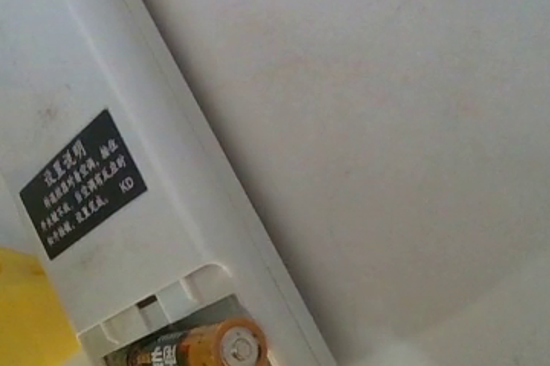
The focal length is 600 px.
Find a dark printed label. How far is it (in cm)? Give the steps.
Position in the image: (90, 180)
Edges: (56, 154), (104, 219)
Span in pixels = sqrt((104 - 56)^2 + (219 - 154)^2) = 81 px
Physical span: about 1.7 cm
Depth = focal length * physical span / span in pixels = 600 * 1.7 / 81 = 12.6 cm
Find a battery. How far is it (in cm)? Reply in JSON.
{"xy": [226, 351], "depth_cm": 9.7}
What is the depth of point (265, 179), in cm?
11.2
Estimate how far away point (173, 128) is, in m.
0.103
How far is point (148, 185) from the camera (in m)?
0.107
